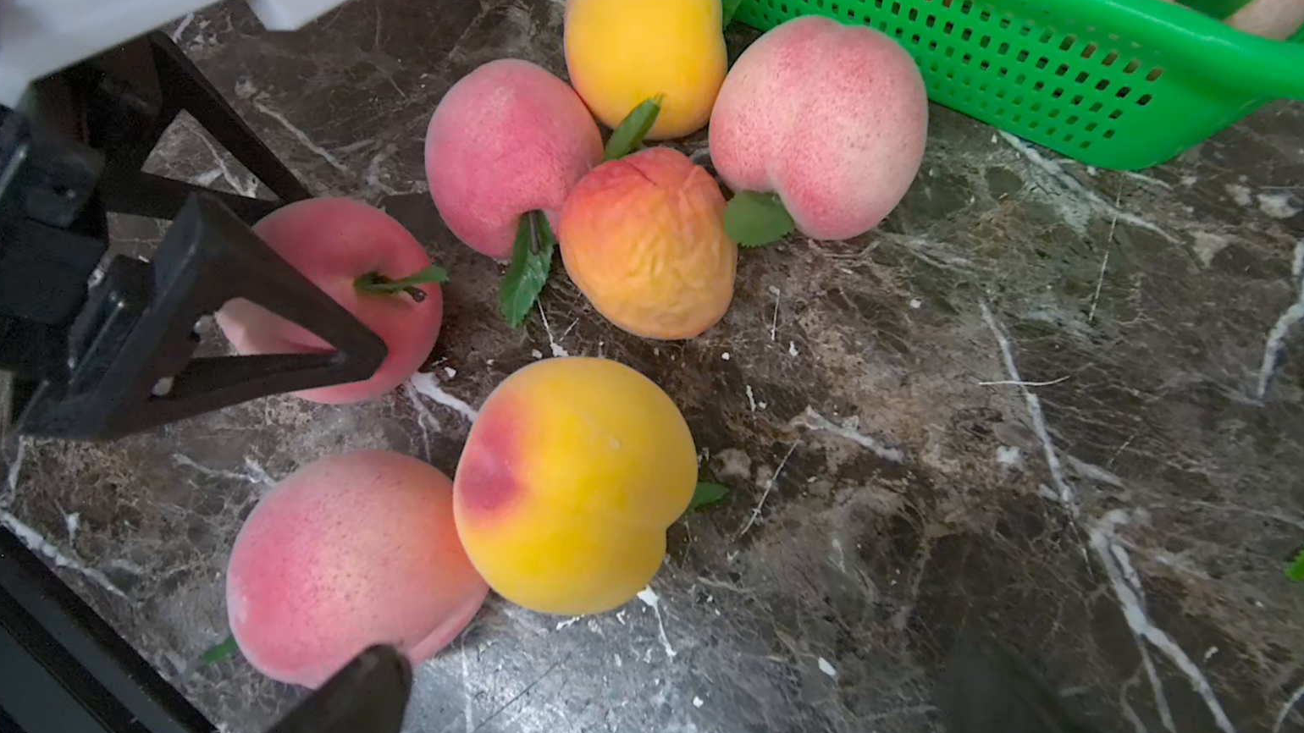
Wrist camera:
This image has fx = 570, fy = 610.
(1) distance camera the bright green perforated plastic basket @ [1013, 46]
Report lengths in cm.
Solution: 21
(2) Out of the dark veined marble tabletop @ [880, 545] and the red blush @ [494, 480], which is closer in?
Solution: red blush
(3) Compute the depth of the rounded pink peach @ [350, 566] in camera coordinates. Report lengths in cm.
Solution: 18
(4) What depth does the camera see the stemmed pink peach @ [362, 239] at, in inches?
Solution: 9
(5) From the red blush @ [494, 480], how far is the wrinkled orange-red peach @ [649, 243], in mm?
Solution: 91
